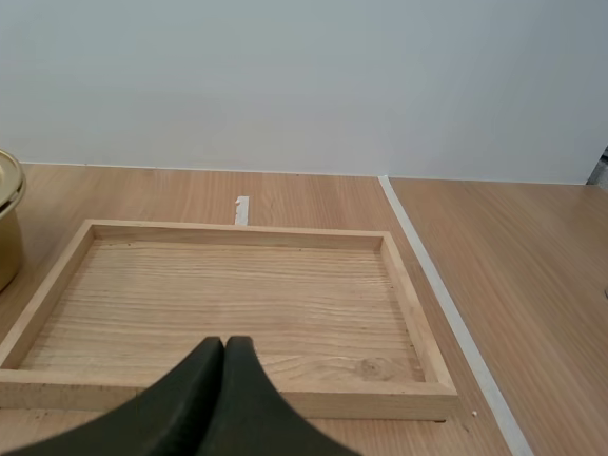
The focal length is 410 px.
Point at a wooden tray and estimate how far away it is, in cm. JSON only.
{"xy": [134, 292], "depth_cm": 29.5}
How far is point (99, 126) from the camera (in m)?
0.447
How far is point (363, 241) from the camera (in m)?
0.346
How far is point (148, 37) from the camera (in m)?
0.395
